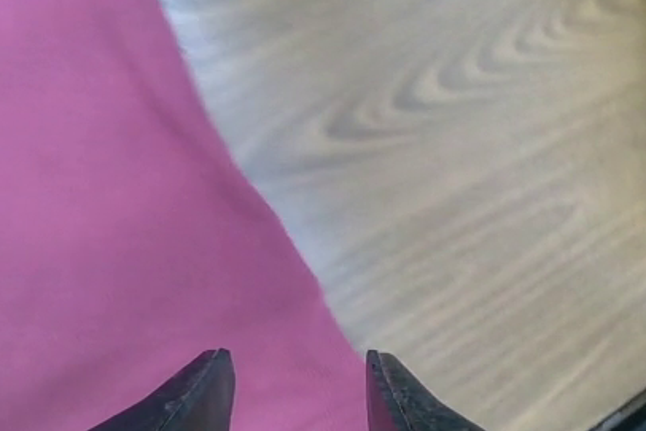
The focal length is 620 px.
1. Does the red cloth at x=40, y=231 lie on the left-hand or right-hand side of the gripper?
Left
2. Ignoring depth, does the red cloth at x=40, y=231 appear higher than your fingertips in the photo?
Yes
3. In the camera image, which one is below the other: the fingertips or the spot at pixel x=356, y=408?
The spot at pixel x=356, y=408
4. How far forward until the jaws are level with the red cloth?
Around 0.053 meters
